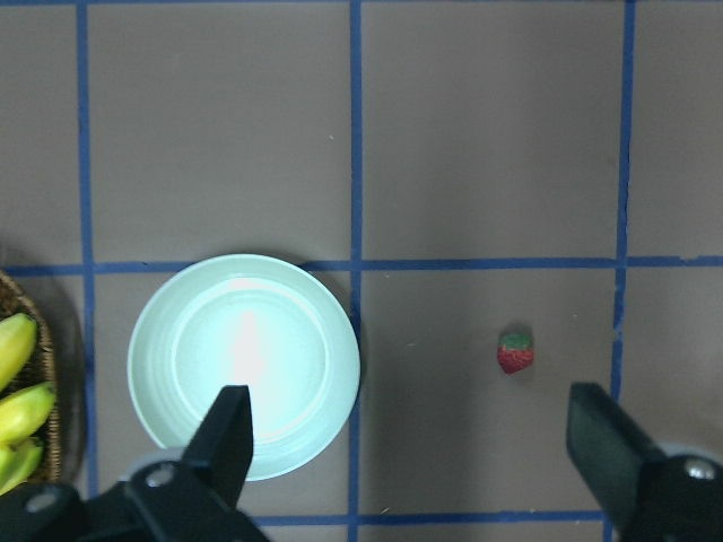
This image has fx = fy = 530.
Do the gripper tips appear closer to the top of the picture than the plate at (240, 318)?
No.
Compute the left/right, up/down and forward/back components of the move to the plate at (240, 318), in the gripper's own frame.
Left by 13.3 cm, down by 6.8 cm, forward by 29.5 cm.
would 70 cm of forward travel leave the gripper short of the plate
No.
